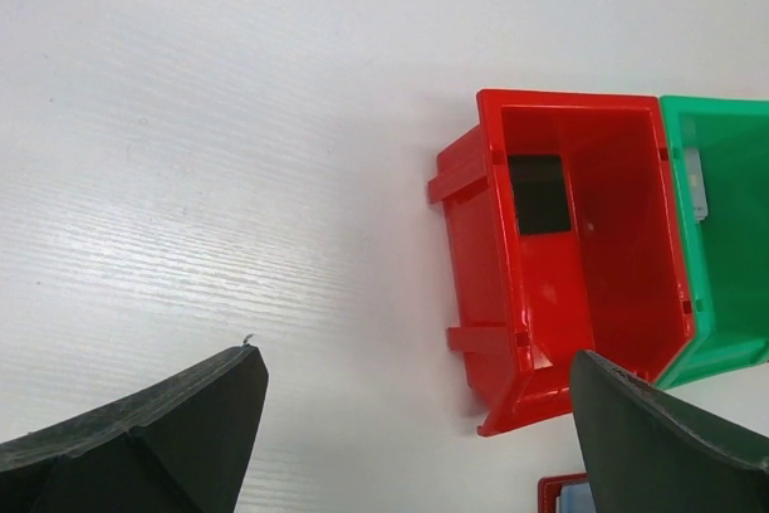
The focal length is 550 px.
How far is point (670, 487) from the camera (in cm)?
8.4
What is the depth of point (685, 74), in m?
0.431
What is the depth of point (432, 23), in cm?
34.2
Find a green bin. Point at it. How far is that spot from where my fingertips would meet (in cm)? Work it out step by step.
Where the fingertips would meet: pixel (414, 358), depth ≈ 14.9 cm
Green bin: pixel (733, 137), depth ≈ 38.2 cm
Forward = object depth - fingertip depth = 38.2 - 14.9 = 23.3 cm
Right of the fingertips ≈ 21.7 cm
Down from the fingertips ≈ -13.0 cm
Distance = √(forward² + right² + down²) = √(23.3² + 21.7² + (-13.0)²) = 34.4 cm
